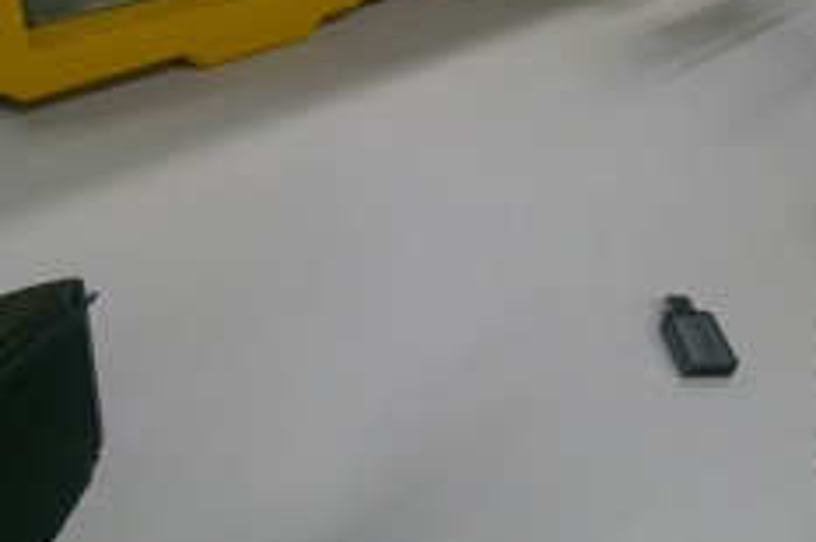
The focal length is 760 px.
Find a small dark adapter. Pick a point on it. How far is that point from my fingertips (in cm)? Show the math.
Where the fingertips would meet: pixel (443, 309), depth ≈ 11.4 cm
Small dark adapter: pixel (695, 344), depth ≈ 20.3 cm
Ahead = object depth - fingertip depth = 20.3 - 11.4 = 8.9 cm
Right of the fingertips ≈ 7.5 cm
Down from the fingertips ≈ 1.5 cm
Straight-line distance = √(ahead² + right² + down²) = √(8.9² + 7.5² + 1.5²) = 11.7 cm
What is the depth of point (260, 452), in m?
0.171
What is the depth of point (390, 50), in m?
0.313
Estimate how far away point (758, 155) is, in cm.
29.0
